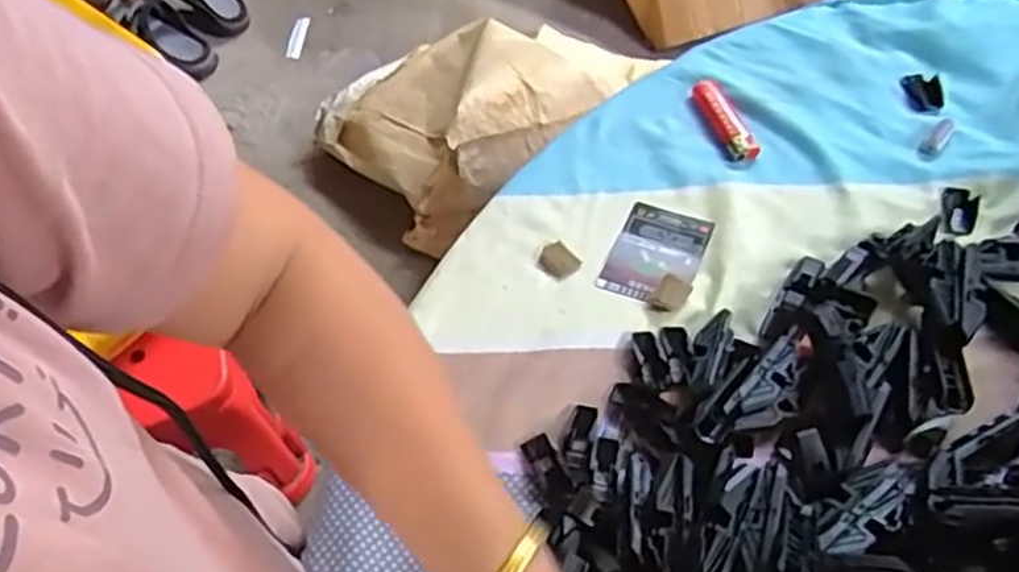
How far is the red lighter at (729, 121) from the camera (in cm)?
62.2
